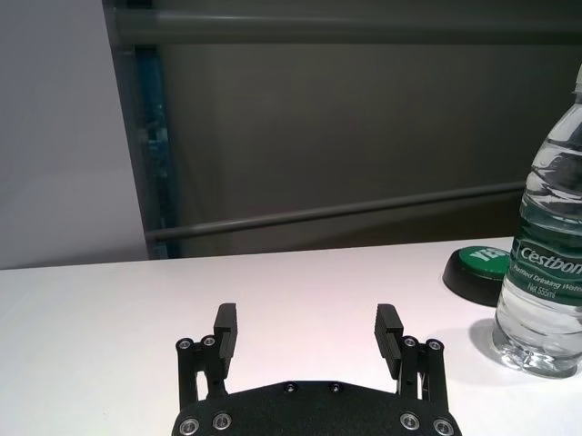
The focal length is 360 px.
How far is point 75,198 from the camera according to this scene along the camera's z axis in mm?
464

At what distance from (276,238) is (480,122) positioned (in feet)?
2.11

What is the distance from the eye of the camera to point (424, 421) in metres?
0.10

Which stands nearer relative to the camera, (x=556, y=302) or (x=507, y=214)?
(x=556, y=302)

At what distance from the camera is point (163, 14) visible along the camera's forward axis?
535mm

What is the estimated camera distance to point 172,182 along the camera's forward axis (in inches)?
33.38

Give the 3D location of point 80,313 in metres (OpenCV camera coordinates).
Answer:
(-0.222, 0.103, 0.377)

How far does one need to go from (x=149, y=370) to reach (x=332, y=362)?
0.15 metres

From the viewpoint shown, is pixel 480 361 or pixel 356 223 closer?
pixel 480 361

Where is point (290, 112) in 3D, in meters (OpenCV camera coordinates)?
(0.006, -0.251, 0.848)

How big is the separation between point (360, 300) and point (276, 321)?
0.10 m

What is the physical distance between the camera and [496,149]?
1.01m

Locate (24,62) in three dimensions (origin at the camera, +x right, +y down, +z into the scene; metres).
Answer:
(-0.299, -0.176, 0.400)

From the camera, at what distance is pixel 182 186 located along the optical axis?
0.86 m

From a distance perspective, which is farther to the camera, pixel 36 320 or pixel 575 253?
pixel 36 320

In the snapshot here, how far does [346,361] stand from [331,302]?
9.0 centimetres

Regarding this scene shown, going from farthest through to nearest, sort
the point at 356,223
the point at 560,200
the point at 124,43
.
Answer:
1. the point at 356,223
2. the point at 124,43
3. the point at 560,200

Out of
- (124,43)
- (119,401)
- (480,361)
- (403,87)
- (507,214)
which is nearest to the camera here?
(119,401)

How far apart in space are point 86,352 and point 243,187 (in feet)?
1.99

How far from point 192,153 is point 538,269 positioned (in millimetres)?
731

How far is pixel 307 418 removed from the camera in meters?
0.10

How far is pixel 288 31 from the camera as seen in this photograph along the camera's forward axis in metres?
0.59

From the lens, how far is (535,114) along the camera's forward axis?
1.00 metres
